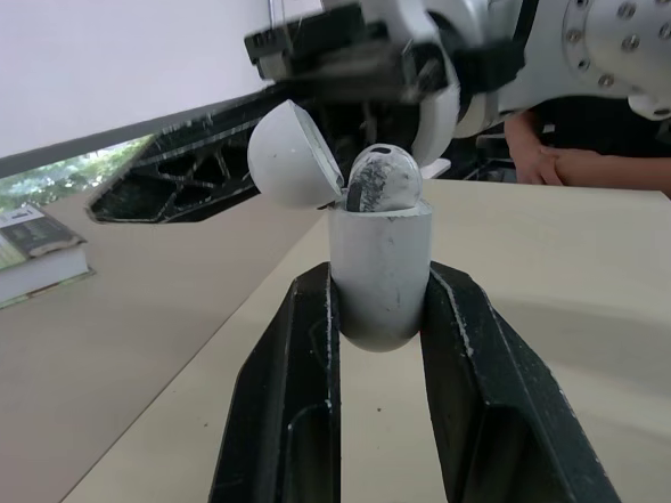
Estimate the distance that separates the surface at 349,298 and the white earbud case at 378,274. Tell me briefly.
~0.8 centimeters
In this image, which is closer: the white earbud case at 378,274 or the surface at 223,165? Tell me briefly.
The white earbud case at 378,274 is closest.
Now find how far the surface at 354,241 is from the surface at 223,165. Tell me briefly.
Approximately 5.2 centimeters.
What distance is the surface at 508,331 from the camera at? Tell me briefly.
I'd estimate 7.1 centimeters.
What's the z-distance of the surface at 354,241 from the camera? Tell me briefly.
Roughly 8.0 centimeters from the viewpoint.
